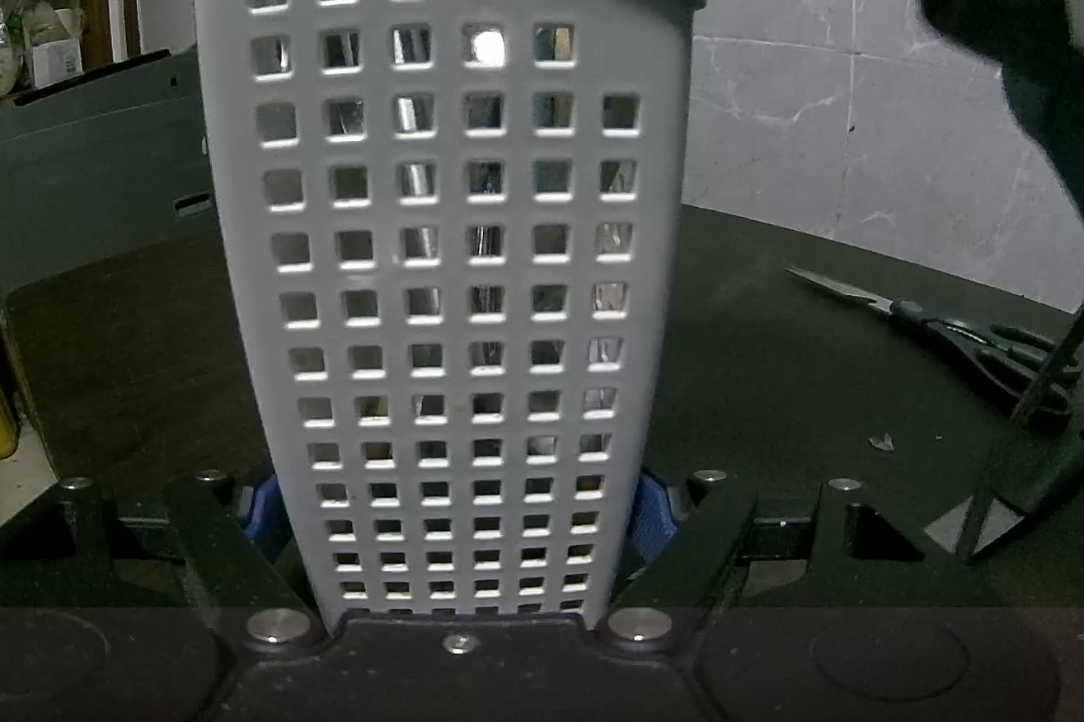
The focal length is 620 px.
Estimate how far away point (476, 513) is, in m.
0.090
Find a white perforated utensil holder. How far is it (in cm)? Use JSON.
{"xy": [446, 74], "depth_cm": 6.6}
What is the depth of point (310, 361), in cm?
8.1
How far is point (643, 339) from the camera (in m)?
0.079
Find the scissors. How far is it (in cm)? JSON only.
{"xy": [987, 353], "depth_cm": 21.9}
